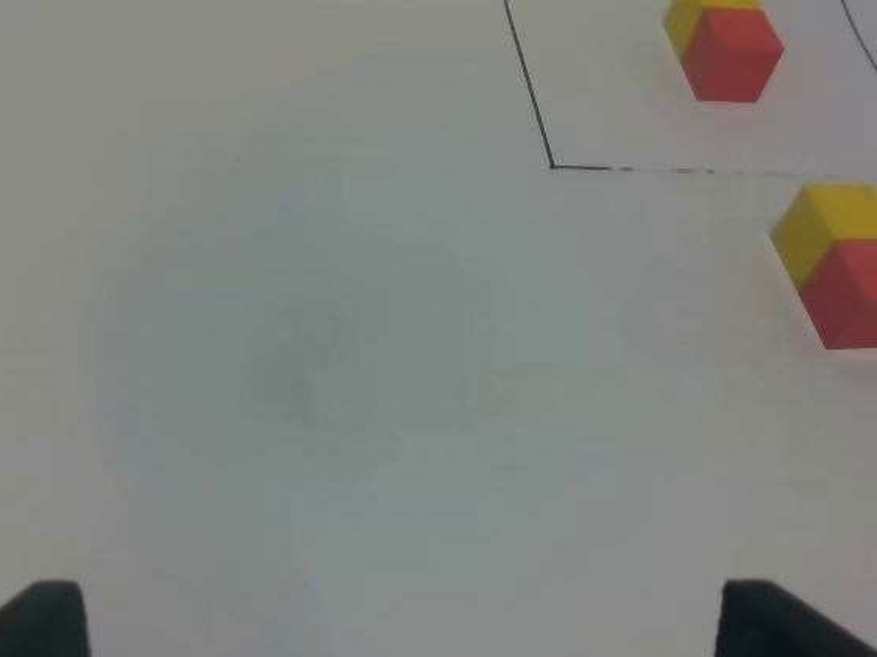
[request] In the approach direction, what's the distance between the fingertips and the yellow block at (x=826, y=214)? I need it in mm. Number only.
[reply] 375
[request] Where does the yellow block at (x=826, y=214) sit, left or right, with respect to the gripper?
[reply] right
